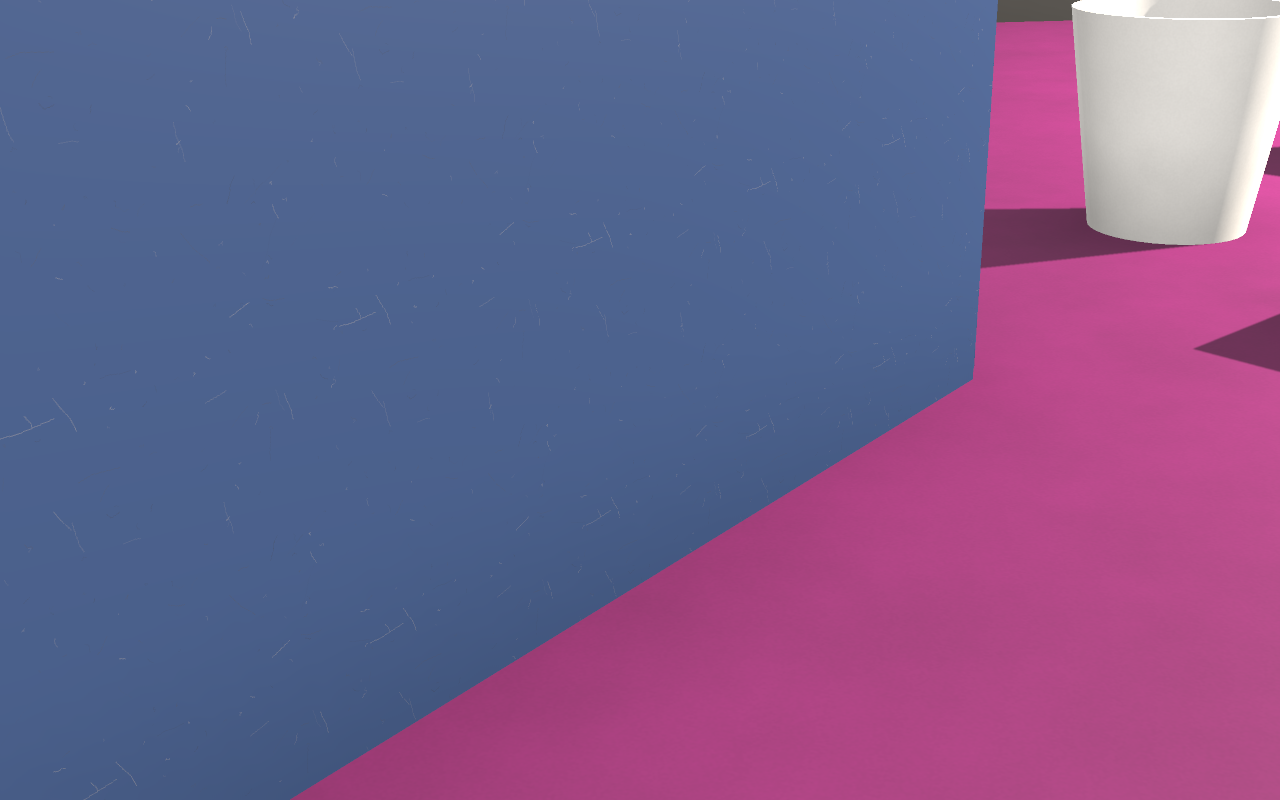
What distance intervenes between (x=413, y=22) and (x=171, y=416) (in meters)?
0.065

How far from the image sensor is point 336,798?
0.224m

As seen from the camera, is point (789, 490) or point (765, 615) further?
point (789, 490)

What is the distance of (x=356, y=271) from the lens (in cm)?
21.2

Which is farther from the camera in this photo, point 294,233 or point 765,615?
point 765,615

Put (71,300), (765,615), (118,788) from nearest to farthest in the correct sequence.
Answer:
(71,300) → (118,788) → (765,615)

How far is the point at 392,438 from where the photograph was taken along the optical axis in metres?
0.225

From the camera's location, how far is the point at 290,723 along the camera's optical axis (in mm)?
220

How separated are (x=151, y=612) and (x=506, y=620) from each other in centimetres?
7.3

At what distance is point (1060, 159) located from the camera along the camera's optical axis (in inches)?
25.15

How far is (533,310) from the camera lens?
0.801 ft

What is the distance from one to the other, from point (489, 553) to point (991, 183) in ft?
1.328

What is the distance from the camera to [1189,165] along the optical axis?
492 millimetres

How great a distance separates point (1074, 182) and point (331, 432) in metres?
0.451

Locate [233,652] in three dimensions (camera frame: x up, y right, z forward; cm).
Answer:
(-3.6, -5.7, 20.9)

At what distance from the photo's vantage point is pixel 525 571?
0.257m

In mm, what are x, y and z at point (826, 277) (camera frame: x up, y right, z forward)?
(26, 40, 317)

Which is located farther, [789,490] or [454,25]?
[789,490]

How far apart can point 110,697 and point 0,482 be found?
3.5 centimetres

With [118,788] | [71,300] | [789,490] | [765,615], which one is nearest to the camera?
[71,300]

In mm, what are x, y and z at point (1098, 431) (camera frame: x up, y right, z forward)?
(-8, 109, 353)

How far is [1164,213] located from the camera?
1.648 ft

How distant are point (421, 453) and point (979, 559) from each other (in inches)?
4.76
